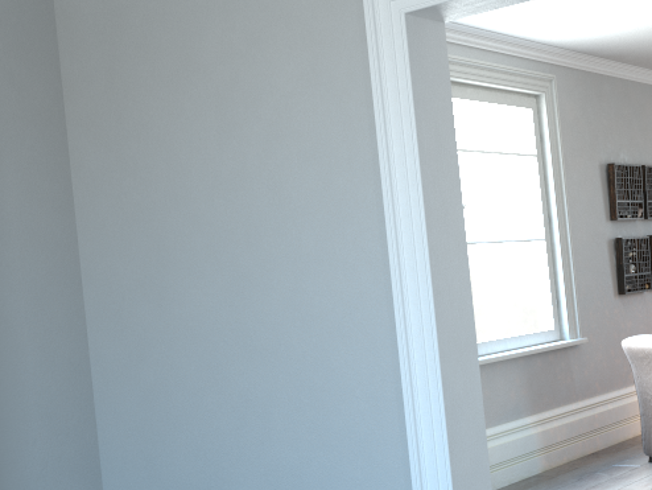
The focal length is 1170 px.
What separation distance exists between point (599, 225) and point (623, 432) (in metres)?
1.48

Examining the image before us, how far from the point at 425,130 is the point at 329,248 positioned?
0.53 meters

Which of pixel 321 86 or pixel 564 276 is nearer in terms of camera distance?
pixel 321 86

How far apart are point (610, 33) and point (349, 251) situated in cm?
431

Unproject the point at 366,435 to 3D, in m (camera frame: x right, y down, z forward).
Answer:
(0.13, 0.62, 3.81)

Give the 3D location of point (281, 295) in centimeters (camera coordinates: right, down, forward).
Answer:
(-15, 17, 403)

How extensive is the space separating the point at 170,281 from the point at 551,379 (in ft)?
12.4

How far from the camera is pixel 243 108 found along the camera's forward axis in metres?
4.12

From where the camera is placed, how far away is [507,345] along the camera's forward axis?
716 cm

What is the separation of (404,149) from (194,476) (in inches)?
59.4

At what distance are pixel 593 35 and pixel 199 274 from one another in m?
4.17

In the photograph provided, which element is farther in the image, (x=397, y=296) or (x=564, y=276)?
(x=564, y=276)

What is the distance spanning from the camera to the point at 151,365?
445 centimetres

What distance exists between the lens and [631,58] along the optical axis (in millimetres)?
8463

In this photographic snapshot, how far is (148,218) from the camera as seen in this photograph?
14.6ft

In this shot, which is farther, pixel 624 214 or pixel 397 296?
pixel 624 214

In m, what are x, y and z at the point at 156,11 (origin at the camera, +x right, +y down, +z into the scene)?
(-0.61, -0.85, 4.38)

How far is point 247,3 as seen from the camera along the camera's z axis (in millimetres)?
4089

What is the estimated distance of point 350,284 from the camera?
384cm

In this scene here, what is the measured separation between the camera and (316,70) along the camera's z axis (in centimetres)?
390

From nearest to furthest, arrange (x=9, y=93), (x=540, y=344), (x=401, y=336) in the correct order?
(x=401, y=336)
(x=9, y=93)
(x=540, y=344)

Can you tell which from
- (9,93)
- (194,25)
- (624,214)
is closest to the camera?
(194,25)

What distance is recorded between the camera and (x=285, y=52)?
3.98 m
